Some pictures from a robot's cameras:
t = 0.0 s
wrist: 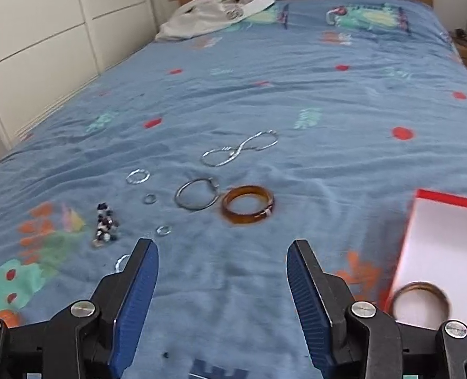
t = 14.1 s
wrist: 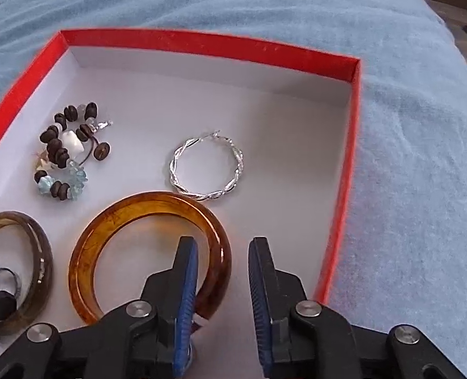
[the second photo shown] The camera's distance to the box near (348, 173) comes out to 12.6 centimetres.
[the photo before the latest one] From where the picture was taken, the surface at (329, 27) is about 124.9 centimetres away.
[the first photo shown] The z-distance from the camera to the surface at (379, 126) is 60.6 centimetres.
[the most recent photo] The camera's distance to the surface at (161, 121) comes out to 18.9 centimetres.
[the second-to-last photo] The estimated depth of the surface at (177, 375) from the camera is 30.2 centimetres.
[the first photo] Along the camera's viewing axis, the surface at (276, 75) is 88.0 centimetres out.
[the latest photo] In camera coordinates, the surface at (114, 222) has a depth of 15.6 centimetres.
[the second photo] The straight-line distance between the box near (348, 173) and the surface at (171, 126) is 10.7 centimetres.
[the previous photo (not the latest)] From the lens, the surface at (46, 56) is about 126.1 centimetres away.
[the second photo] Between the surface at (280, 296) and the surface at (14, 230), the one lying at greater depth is the surface at (14, 230).
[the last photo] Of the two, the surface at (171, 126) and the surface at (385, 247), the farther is the surface at (171, 126).
